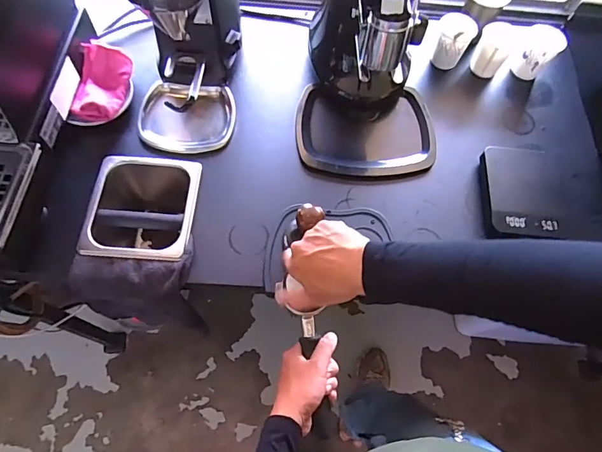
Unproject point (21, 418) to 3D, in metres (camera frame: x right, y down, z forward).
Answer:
(-0.914, 0.631, 1.370)

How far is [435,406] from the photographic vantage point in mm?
1468

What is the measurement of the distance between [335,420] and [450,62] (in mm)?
1134

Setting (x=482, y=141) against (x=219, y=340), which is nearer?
(x=482, y=141)

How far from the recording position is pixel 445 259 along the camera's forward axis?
1.235 feet

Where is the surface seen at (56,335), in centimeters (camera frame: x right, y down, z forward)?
(-87.5, 39.3, 149.6)

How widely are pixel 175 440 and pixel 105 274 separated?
986 millimetres

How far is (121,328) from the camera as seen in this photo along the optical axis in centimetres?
146.2

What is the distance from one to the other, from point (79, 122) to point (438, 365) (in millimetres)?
1372

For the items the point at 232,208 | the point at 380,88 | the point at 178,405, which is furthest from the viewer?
the point at 178,405

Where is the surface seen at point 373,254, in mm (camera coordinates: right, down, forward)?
(72, 29, 415)

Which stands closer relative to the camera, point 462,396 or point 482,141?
point 482,141

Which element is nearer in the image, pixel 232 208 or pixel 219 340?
pixel 232 208

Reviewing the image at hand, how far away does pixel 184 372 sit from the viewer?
4.758ft

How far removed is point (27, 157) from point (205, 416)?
3.552ft

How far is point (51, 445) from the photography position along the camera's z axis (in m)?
1.345

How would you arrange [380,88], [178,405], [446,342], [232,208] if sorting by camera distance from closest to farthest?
[232,208], [380,88], [178,405], [446,342]

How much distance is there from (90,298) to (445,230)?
588 mm

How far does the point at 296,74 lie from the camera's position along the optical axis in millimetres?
804

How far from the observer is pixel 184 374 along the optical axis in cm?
144.9

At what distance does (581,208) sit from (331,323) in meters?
0.986

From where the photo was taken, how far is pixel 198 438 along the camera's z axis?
4.471 ft

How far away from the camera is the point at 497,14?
80.6 centimetres
